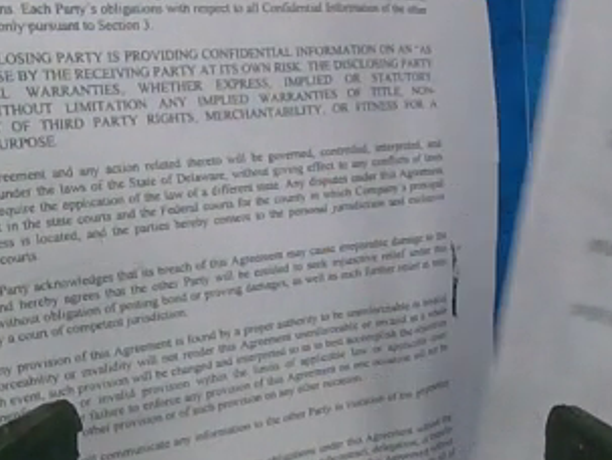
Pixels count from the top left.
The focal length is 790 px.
How far is the spot at <102, 19> from me, looking through this camera? Answer: 0.228 metres
With the spot at <158, 85> as zero, what's the depth of the spot at <459, 126>? Answer: 0.039 metres
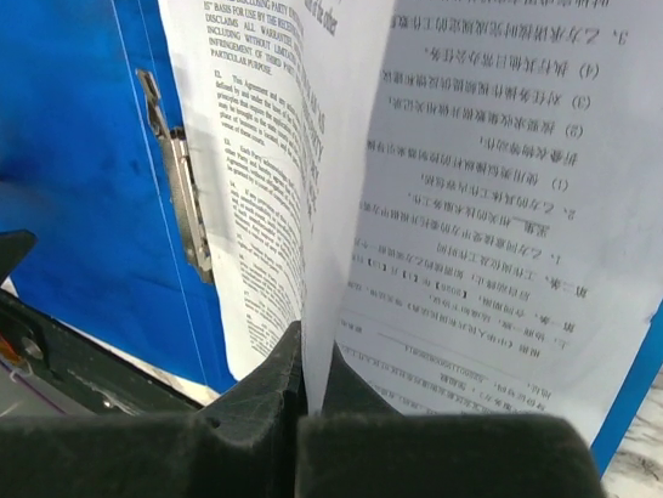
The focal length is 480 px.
How far is the spot at <224, 377> from me, looking through this camera? Answer: 0.347 metres
